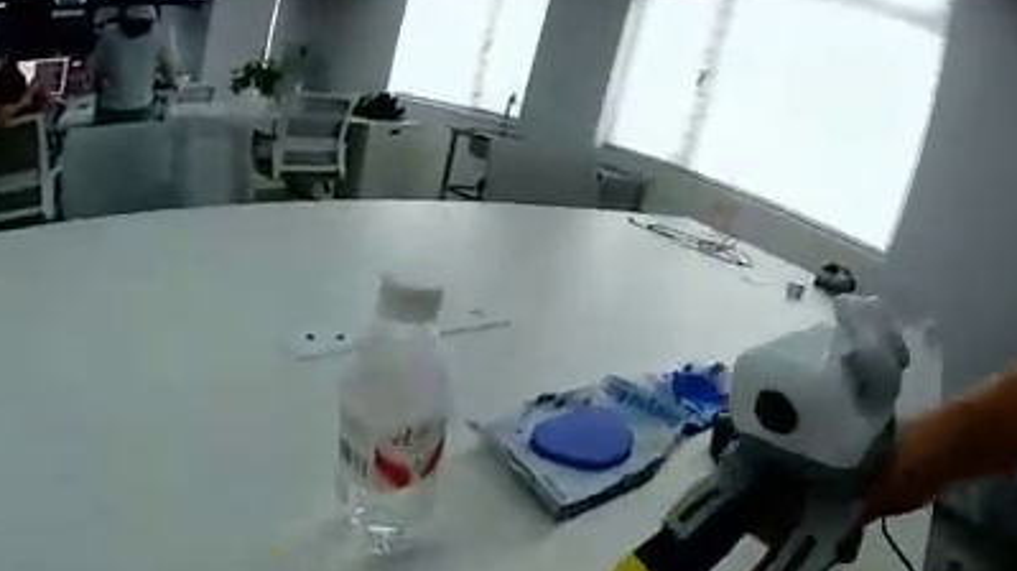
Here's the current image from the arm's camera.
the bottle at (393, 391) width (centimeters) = 5.8
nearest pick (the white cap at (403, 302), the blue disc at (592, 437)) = white cap
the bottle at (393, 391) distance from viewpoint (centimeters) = 26.2
